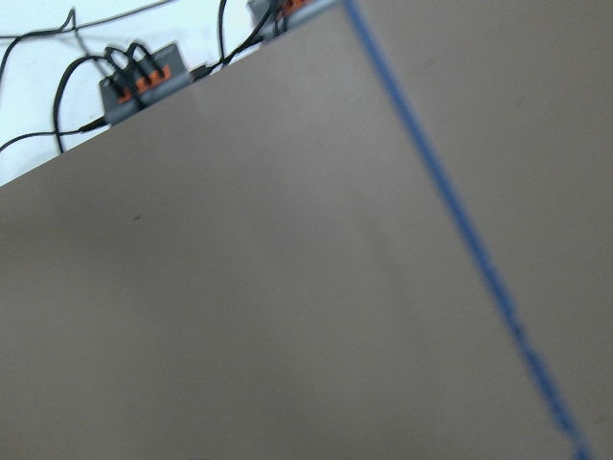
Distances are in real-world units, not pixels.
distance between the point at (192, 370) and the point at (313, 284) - 113 millimetres.
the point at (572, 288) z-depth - 301 millimetres.
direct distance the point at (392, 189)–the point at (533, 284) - 118 millimetres.
